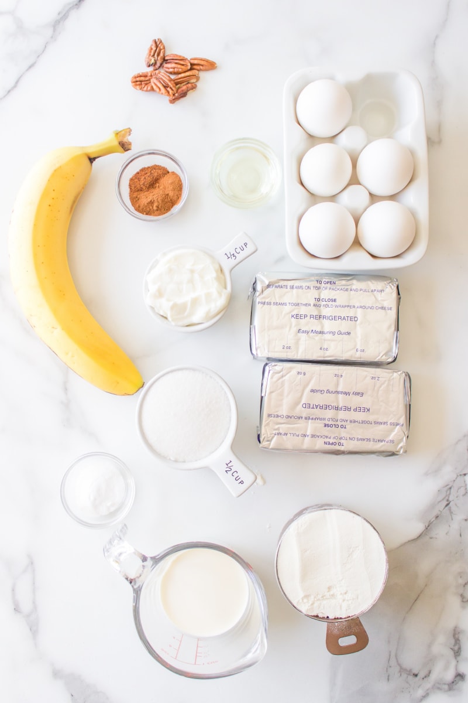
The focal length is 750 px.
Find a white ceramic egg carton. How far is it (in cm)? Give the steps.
Position in the image: (377, 122)
Endpoints: (348, 270), (369, 74)
Apparent span = √((369 - 348)² + (270 - 74)²) = 197 px
Physical span ≈ 14.4 cm
Distance from the camera = focal length · physical span / apparent span = 750 · 14.4 / 197 = 54.8 cm
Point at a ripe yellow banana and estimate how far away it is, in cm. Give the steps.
Position in the image: (55, 273)
Endpoints: (46, 154), (84, 378)
Apparent span = √((84 - 46)² + (378 - 154)²) = 227 px
Physical span ≈ 17.0 cm
Distance from the camera = focal length · physical span / apparent span = 750 · 17.0 / 227 = 56.2 cm
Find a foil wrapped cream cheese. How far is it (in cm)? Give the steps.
Position in the image: (334, 409)
Endpoints: (261, 405), (408, 412)
Apparent span = √((408 - 261)² + (412 - 405)²) = 147 px
Physical span ≈ 11.0 cm
Distance from the camera = focal length · physical span / apparent span = 750 · 11.0 / 147 = 56.1 cm
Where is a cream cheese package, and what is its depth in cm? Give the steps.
Position in the image: (324, 317)
Endpoints: (252, 316), (398, 320)
Apparent span = √((398 - 252)² + (320 - 316)²) = 146 px
Physical span ≈ 10.9 cm
Distance from the camera = focal length · physical span / apparent span = 750 · 10.9 / 146 = 56.0 cm
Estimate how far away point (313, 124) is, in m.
0.538
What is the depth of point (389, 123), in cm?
56.9
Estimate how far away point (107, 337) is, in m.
0.577
